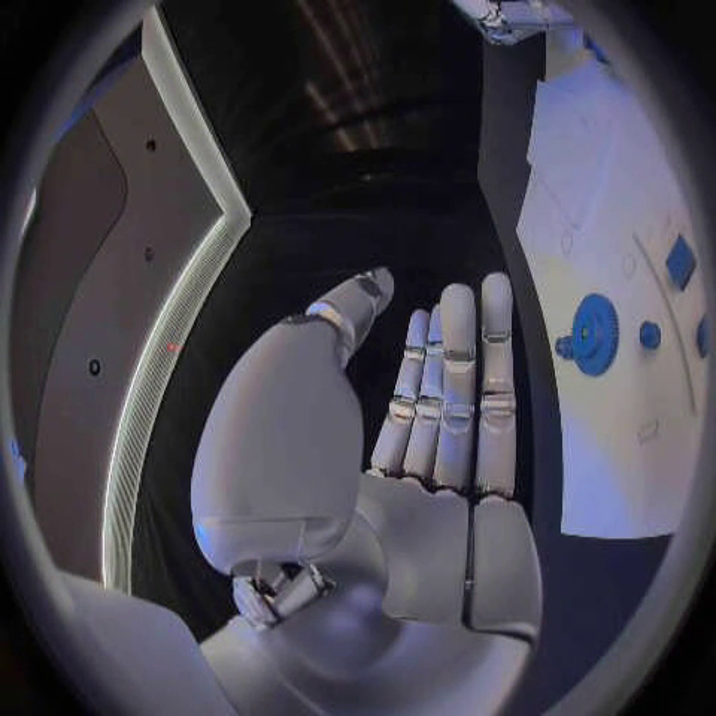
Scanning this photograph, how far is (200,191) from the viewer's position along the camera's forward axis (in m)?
0.987

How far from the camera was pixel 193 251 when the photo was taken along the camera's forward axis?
1.030 m

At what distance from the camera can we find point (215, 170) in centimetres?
99.4
